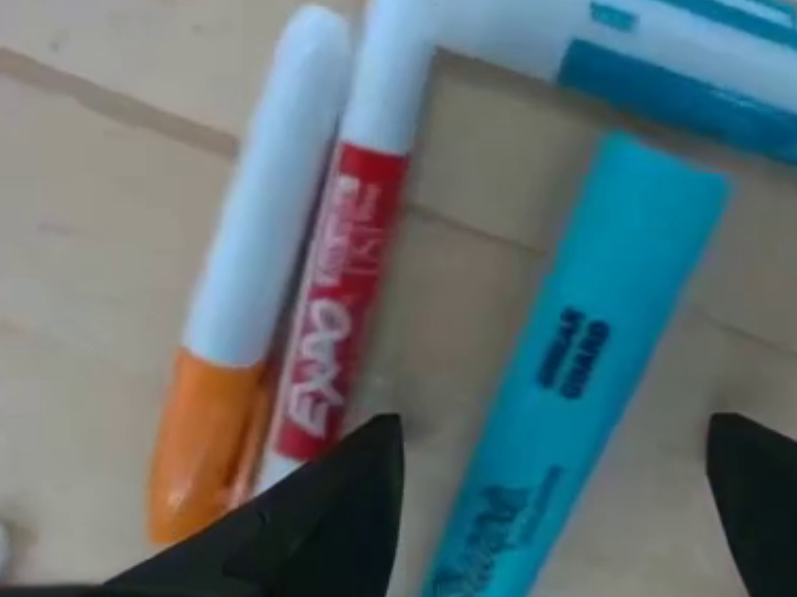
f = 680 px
Q1. Suppose this photo were printed on window glass so it reads correctly from indoors. Seen from indoors, is the orange-capped marker seen at <239, 298> to the left or right of the teal highlighter seen at <540, 438>?
[A] left [B] right
A1. [A] left

Q2. Once the picture is given a quarter turn to the right, is the orange-capped marker seen at <239, 298> positioned higher or lower than the teal highlighter seen at <540, 438>?
[A] higher [B] lower
A2. [A] higher

Q3. With scissors working up from the picture's bottom, which of the teal highlighter seen at <540, 438> or the orange-capped marker seen at <239, 298> do they reach first?
[A] the teal highlighter [B] the orange-capped marker
A3. [A] the teal highlighter

